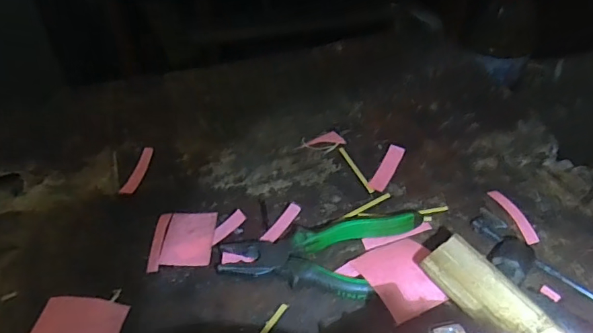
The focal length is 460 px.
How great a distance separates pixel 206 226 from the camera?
0.46m

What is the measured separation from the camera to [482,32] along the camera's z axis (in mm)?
1436

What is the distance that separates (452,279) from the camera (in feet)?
1.21

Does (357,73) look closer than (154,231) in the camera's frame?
No

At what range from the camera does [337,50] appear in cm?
71.3

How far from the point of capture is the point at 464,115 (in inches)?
23.07

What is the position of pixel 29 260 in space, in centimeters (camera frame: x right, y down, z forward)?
(-25.1, 8.9, 43.5)

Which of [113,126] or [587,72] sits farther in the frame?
[587,72]

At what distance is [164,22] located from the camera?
135.9cm

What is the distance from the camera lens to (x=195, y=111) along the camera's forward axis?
1.993ft

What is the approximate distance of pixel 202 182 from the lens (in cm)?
50.9

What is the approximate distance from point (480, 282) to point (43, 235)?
15.95 inches

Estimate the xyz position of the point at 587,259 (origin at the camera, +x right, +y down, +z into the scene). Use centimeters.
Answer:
(27.1, 8.7, 43.2)

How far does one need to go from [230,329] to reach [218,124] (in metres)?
0.28

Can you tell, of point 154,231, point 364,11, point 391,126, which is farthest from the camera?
point 364,11

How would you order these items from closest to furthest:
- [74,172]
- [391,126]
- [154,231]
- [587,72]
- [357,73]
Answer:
[154,231] < [74,172] < [391,126] < [357,73] < [587,72]

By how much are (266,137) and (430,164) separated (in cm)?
19.7

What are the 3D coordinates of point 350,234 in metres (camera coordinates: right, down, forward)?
(0.052, 0.065, 0.444)

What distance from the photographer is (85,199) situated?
0.49 meters

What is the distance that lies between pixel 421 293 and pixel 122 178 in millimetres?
335

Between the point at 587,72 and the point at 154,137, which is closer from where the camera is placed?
the point at 154,137

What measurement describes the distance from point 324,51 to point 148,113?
11.16 inches
